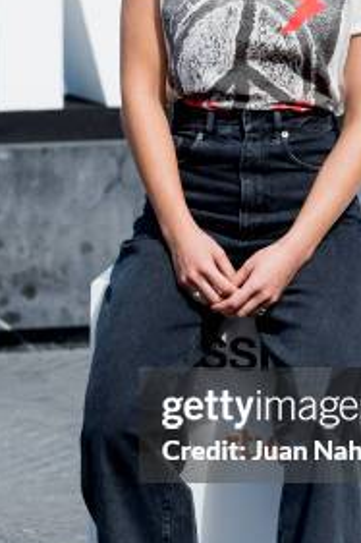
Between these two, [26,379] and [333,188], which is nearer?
[333,188]

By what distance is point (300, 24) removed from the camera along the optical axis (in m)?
5.76

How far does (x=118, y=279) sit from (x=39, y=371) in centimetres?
365

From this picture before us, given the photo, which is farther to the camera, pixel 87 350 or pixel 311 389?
pixel 87 350

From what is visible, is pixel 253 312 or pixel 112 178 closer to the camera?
pixel 253 312

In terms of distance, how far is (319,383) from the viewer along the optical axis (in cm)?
557

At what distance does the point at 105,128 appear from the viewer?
32.0 ft

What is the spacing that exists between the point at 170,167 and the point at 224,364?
379mm

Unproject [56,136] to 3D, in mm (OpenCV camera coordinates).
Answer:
(-387, -423, 9705)

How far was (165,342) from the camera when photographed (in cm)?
563

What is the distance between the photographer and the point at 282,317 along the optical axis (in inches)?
222

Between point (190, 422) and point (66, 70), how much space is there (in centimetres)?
468

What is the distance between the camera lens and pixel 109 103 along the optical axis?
32.2ft

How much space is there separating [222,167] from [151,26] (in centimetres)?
34

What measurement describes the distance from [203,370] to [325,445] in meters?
0.31

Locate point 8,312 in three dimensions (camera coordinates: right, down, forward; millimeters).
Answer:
(-530, 125, 9572)

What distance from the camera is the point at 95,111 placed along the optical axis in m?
9.74

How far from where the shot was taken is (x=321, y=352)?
5573mm

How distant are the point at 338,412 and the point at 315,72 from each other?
67 centimetres

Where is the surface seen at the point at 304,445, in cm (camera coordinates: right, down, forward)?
(22, 31, 555)

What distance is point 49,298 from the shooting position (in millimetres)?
9603
